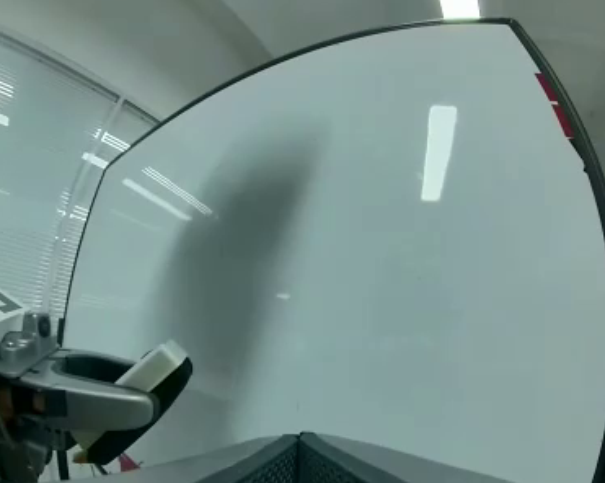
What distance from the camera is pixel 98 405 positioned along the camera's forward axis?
118mm

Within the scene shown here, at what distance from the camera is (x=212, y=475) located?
1.97 inches

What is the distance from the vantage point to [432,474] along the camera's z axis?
47 mm

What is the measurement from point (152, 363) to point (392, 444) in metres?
0.20

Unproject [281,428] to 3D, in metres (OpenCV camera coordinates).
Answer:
(-0.022, 0.177, 0.192)

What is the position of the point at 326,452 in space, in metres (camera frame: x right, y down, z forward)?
(0.008, 0.072, 0.065)

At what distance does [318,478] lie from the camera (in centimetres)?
6.2

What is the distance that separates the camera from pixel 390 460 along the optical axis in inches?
2.25

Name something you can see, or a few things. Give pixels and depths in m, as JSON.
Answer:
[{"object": "eraser", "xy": [158, 367], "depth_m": 0.154}]

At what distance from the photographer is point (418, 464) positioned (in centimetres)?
5.3

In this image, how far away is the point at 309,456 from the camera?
0.228 ft

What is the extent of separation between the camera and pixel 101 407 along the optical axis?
0.12 m
